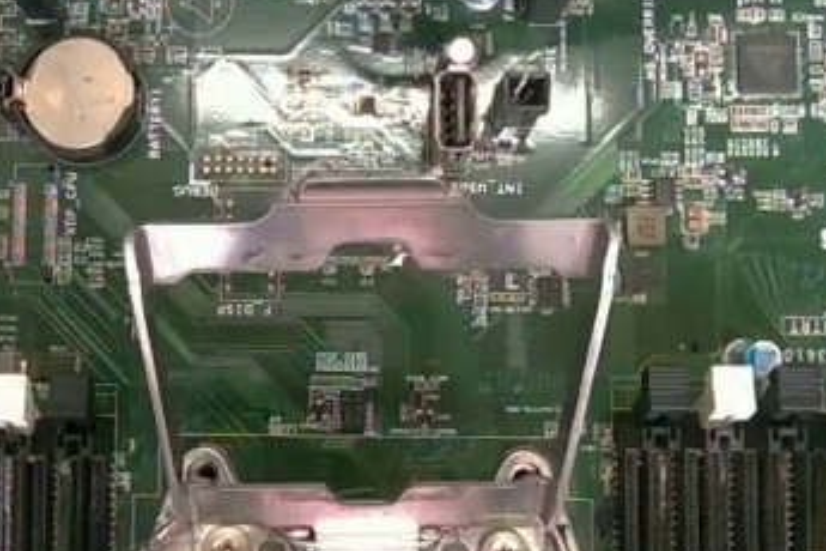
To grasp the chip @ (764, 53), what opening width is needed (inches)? 0.4 in.
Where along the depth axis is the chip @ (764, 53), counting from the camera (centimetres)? 16.9 cm.
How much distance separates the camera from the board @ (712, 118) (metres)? 0.169 m.
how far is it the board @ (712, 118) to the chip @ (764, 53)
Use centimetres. 1.5 cm.
